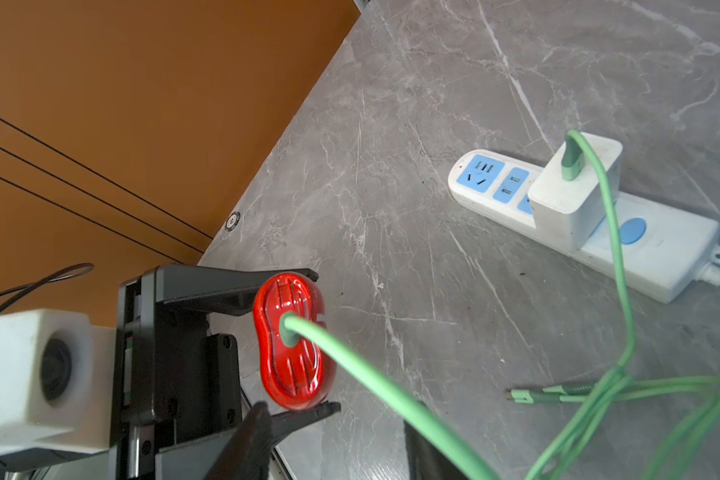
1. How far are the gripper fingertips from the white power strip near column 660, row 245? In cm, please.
24.3 cm
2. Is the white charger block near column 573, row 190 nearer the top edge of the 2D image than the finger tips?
yes
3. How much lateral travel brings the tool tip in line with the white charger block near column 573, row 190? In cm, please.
14.6 cm right
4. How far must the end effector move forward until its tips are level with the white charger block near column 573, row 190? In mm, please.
133 mm
